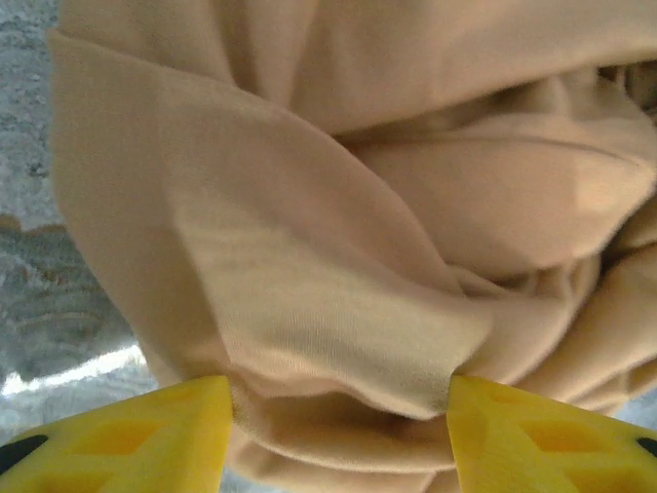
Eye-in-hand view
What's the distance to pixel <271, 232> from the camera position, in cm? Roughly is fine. 7 cm
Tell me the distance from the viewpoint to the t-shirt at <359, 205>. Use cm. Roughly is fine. 8 cm
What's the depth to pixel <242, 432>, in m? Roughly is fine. 0.10 m
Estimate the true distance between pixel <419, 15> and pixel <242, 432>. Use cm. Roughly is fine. 10 cm
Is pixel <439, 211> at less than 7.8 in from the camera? yes
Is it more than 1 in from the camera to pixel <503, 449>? yes
